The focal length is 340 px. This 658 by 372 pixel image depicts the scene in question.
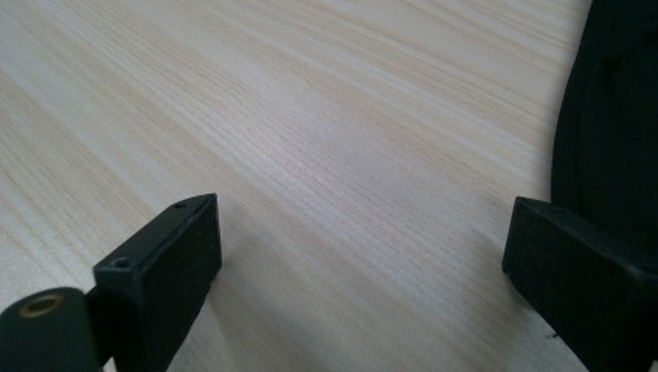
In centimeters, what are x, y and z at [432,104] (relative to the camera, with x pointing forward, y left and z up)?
(13.2, -4.1, 3.2)

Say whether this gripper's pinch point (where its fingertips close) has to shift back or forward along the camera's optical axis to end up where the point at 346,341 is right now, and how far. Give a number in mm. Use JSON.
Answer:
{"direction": "back", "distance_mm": 19}

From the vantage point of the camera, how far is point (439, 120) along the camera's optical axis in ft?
0.422

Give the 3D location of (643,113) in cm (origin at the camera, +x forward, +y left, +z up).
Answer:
(12.4, -11.6, 2.7)

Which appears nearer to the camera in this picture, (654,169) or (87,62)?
(654,169)

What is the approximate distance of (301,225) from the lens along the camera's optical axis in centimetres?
11.0

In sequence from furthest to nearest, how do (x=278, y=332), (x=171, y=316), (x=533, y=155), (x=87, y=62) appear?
(x=87, y=62) > (x=533, y=155) > (x=278, y=332) > (x=171, y=316)

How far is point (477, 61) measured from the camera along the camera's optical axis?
143mm

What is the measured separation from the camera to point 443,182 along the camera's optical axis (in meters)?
0.116

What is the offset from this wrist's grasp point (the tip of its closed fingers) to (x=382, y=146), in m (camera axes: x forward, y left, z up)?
(0.011, -0.011, 0.021)

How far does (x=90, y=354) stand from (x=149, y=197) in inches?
3.01

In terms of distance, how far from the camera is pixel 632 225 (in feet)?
0.343

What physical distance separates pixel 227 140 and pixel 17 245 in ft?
0.237

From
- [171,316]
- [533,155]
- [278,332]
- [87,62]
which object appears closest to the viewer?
[171,316]

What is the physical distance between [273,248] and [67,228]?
0.219 feet

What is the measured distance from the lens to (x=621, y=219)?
10.6cm

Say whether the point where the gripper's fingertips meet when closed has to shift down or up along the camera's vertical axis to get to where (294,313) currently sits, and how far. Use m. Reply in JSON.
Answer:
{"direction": "down", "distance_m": 0.031}

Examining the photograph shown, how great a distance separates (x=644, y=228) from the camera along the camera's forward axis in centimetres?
10.4

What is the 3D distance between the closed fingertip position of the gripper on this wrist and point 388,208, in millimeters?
11

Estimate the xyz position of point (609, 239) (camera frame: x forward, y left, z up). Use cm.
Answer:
(6.5, -5.4, -1.0)

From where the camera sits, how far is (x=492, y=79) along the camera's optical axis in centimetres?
13.8

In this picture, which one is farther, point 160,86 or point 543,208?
point 160,86

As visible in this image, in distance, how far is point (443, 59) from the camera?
0.471 ft

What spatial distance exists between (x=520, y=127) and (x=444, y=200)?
4.5 cm

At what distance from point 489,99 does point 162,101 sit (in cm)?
12.9

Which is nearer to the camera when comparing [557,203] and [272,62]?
[557,203]

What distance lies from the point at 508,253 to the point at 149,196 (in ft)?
0.366
